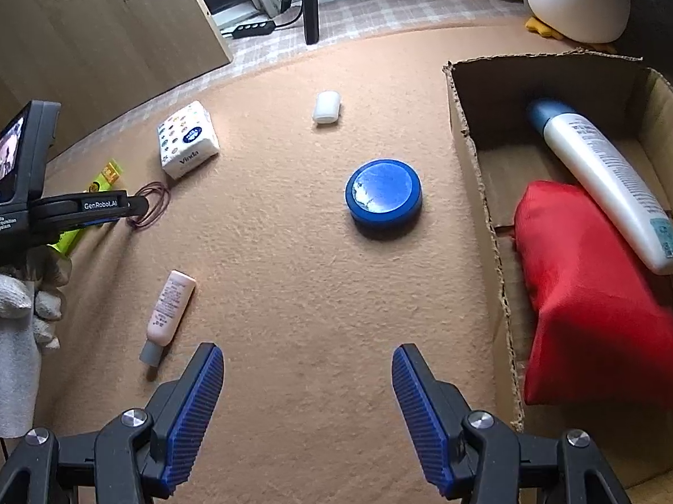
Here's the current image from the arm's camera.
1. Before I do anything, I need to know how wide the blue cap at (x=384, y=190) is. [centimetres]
5 centimetres
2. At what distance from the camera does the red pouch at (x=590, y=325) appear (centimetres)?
10 centimetres
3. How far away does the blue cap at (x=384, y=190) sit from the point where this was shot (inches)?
9 inches
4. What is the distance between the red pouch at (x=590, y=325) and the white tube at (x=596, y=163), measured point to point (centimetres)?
9 centimetres
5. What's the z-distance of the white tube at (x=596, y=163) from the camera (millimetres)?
134 millimetres
